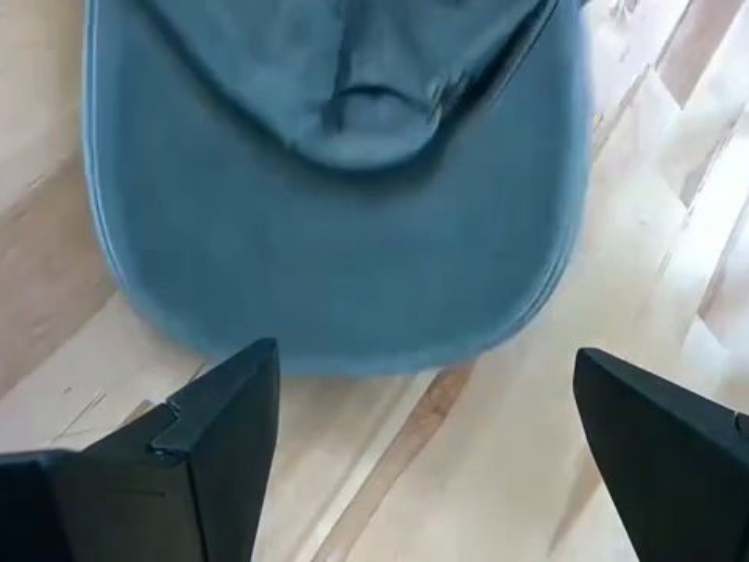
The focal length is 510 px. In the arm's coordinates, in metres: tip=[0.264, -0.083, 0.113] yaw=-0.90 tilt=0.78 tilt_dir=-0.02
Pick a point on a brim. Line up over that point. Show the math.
Brim: pixel (336, 234)
Where the gripper would land: (285, 387)
Gap right in the picture: about 0.006 m
Gap up in the picture: about 0.056 m
Picture right, in the arm's axes = (cos(yaw), sin(yaw)) = (cos(-0.90), sin(-0.90)) = (0.622, -0.783)
Picture up, in the arm's axes = (-sin(yaw), cos(yaw)) = (0.783, 0.622)
Move = gap right * picture right + gap up * picture up = 0.006 * (0.622, -0.783) + 0.056 * (0.783, 0.622) = (0.048, 0.030) m
Goal = tip + move = (0.264, -0.083) + (0.048, 0.030) = (0.312, -0.053) m
Distance to move = sqrt(0.048^2 + 0.030^2) = 0.057 m
Lined up before moving (within 0.02 m)? 0.057 >= 0.02, so no
